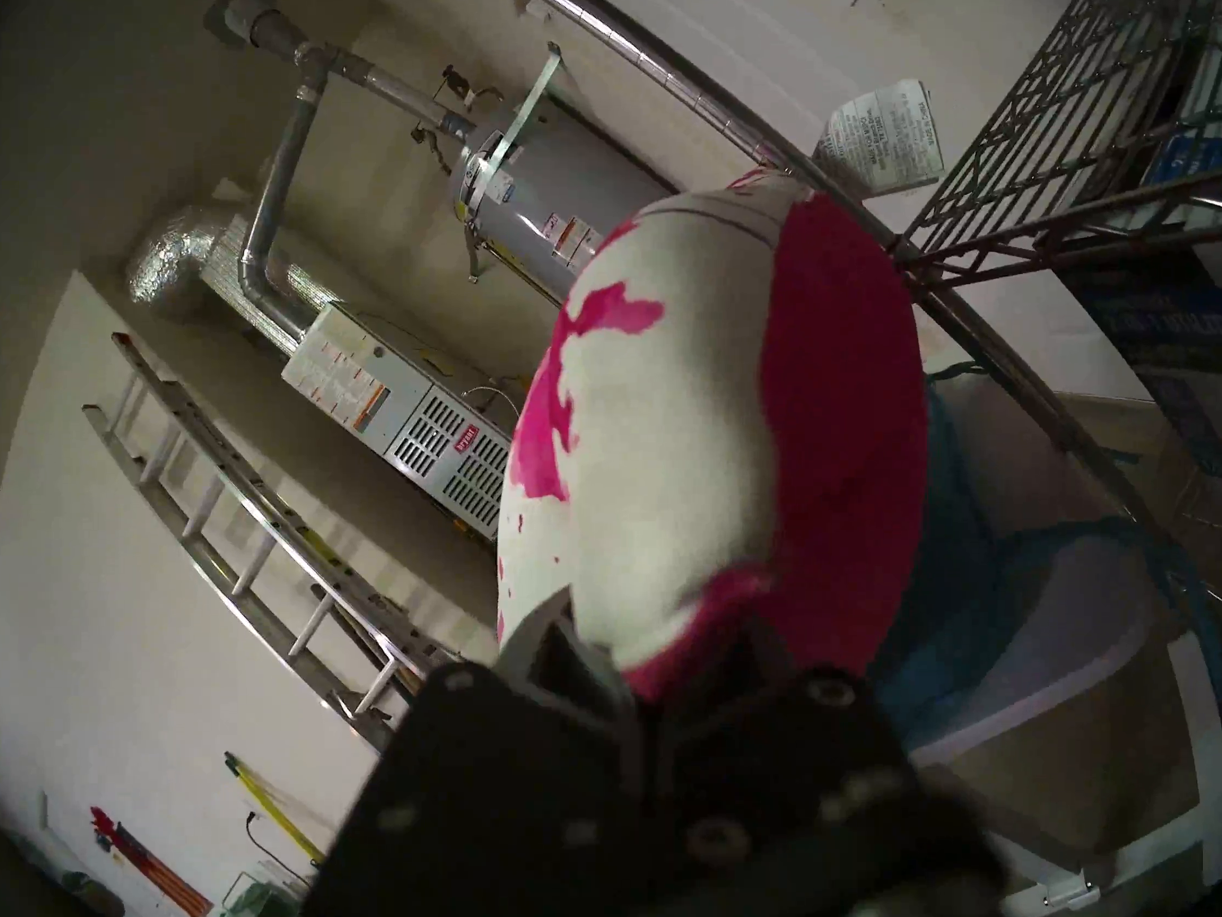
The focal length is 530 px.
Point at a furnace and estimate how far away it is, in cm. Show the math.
Pixel: (403, 423)
Opposite edges: (380, 457), (442, 382)
Size in the image = sqrt((442 - 380)^2 + (457 - 382)^2) = 97 px
Physical size ≈ 36.7 cm
Distance from the camera = focal length * physical size / size in the image = 530 * 36.7 / 97 = 200.5 cm
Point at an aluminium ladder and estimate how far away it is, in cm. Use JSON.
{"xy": [251, 570], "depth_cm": 170.2}
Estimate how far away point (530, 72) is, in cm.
202.3
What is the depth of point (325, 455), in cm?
216.8
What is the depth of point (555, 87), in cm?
201.3
